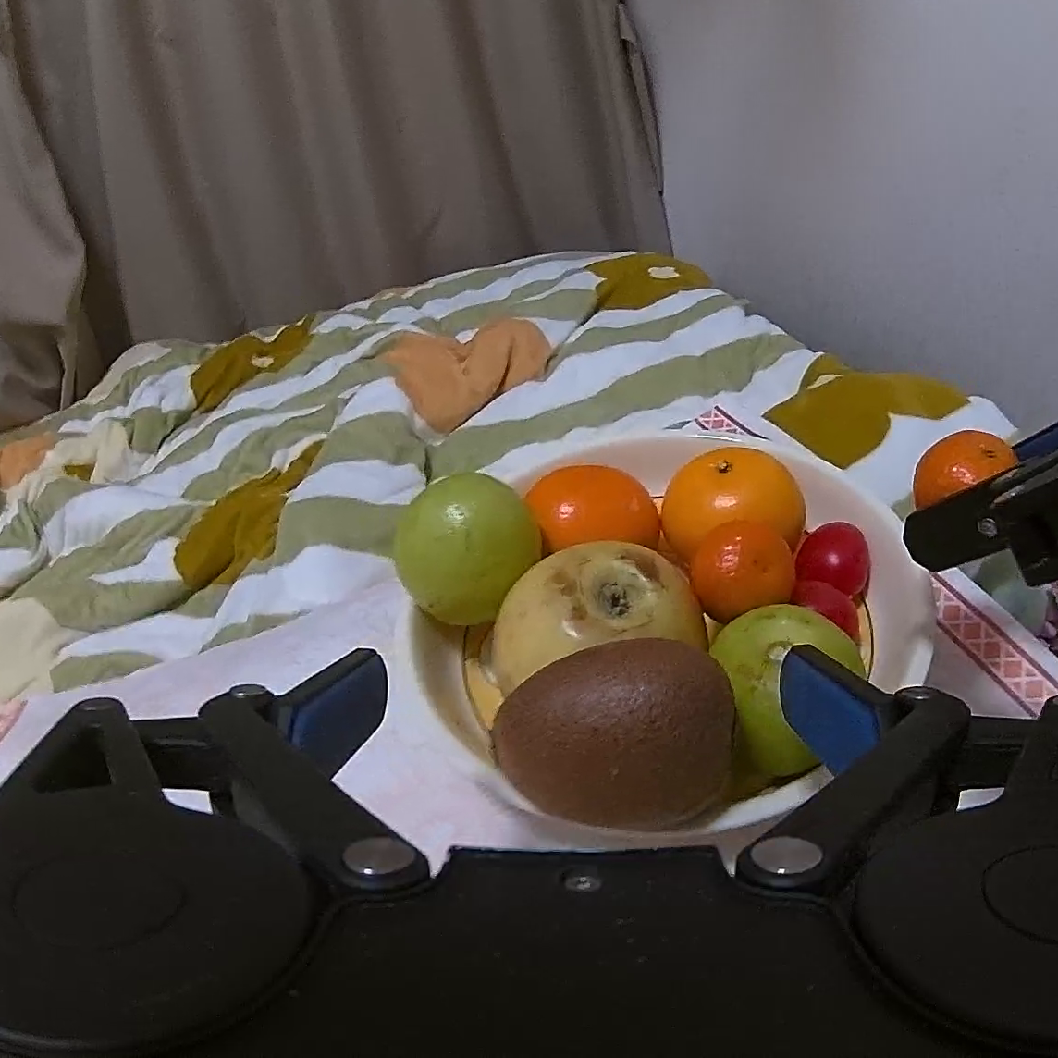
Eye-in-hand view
In the camera view, which way is the cream round ceramic bowl at (898,600) from the brown kiwi: left or right?
[a] right
[b] left
[a] right
Does the brown kiwi measure more than 12 cm in width?
[a] Yes
[b] No
[b] No
What depth direction, closer to the camera or farther from it, takes the brown kiwi to the cream round ceramic bowl at (898,600)?
[a] closer
[b] farther
[b] farther
